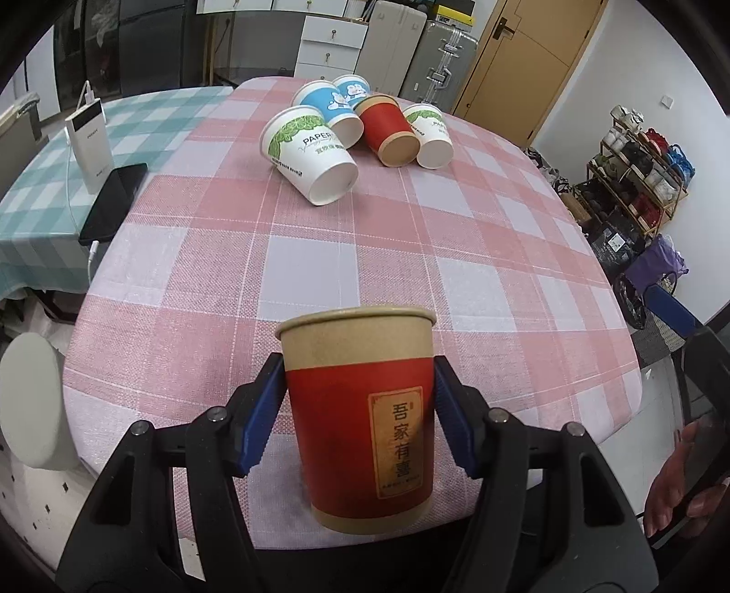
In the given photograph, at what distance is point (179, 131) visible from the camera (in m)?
0.48

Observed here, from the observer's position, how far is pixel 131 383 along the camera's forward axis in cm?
13.5

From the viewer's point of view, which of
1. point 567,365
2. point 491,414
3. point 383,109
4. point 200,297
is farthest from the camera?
point 383,109

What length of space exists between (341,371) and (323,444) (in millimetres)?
29

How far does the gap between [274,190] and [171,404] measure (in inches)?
8.93

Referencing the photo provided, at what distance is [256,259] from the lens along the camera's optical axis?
21.9 centimetres

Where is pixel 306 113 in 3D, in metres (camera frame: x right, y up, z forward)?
(-0.055, 0.181, 0.250)

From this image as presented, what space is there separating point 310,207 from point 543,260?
13.29 inches

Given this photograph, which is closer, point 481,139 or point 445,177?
point 445,177

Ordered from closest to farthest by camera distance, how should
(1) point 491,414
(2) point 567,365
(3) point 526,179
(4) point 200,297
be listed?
(1) point 491,414
(4) point 200,297
(2) point 567,365
(3) point 526,179

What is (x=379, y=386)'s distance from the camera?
0.09 metres

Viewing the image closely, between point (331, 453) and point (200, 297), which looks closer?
point (331, 453)

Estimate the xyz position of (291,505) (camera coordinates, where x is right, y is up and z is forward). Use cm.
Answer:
(-4.2, -13.4, 13.0)

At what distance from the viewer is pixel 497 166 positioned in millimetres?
490

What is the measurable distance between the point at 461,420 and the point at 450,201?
12.98 inches

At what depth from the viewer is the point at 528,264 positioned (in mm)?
330

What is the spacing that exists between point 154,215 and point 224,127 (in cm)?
20.6

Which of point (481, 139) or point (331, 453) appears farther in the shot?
point (481, 139)

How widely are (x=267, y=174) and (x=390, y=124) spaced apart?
173 mm

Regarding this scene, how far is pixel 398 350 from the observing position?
9.4 cm

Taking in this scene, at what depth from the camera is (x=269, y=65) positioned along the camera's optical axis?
1487mm

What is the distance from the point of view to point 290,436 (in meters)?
0.16

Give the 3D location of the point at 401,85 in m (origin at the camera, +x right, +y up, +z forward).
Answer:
(0.341, 1.621, 1.824)
